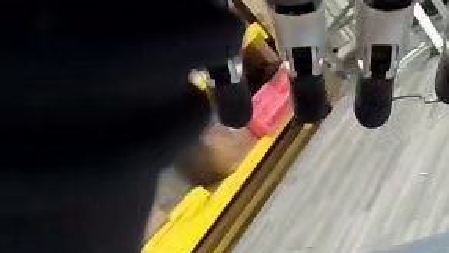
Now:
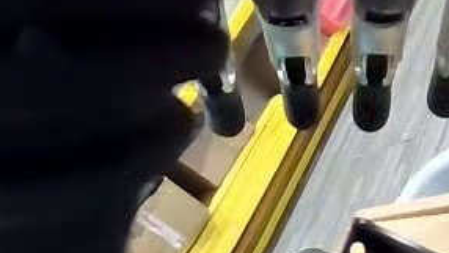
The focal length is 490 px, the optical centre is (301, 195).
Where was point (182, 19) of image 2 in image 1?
on the gripper
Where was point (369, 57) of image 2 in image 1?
on the gripper
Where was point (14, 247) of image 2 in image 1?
on the gripper
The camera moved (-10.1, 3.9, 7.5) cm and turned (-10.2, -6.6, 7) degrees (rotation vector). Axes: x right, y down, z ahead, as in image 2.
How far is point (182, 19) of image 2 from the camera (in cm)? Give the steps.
In image 1: it moves with the camera, so can't triangulate
Depth ≈ 6.3 cm
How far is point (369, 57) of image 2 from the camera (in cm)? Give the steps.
In image 1: it moves with the camera, so can't triangulate
Depth ≈ 15.1 cm
